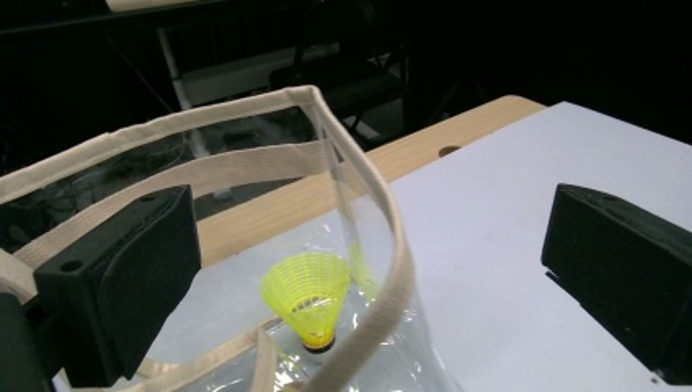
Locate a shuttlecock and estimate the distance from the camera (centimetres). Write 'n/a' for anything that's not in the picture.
column 307, row 298, 26.7 cm
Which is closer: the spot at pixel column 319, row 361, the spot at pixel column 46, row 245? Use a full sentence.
In this photo, of the spot at pixel column 319, row 361 and the spot at pixel column 46, row 245, the one closer to the camera is the spot at pixel column 46, row 245.
